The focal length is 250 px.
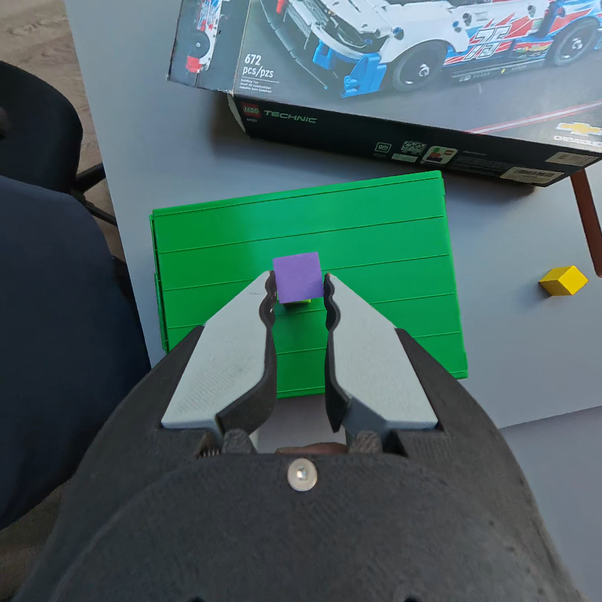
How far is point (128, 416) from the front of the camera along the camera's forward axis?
0.210ft

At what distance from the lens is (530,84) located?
25.2cm

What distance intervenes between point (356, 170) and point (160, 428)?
0.350m

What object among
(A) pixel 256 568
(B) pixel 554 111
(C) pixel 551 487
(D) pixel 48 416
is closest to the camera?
(A) pixel 256 568

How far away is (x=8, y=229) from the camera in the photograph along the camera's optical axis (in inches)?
8.77

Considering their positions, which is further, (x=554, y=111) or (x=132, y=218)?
(x=132, y=218)

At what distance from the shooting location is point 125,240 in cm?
33.6

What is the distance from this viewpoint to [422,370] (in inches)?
3.06

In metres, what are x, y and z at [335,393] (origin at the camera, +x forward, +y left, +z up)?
(0.072, -0.010, -0.026)

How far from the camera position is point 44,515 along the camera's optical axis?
1.151m

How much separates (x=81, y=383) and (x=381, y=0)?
1.628ft

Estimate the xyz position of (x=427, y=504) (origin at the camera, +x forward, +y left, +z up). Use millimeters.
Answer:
(46, -23, -37)

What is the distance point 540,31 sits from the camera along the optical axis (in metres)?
0.252

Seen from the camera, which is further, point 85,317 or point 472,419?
point 85,317

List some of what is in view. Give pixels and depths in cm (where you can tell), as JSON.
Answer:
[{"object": "green ribbed board", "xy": [374, 234], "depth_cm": 22.5}, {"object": "brown strip", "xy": [586, 211], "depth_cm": 31.8}, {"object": "purple cube", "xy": [296, 272], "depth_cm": 14.1}, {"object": "loose yellow cube", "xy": [562, 281], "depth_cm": 29.3}, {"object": "lime green cube", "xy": [307, 302]}, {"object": "grey table", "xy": [163, 146], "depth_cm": 33.6}]

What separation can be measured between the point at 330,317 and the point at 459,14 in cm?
36.3

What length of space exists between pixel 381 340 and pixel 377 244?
0.509ft

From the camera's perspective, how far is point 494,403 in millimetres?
320
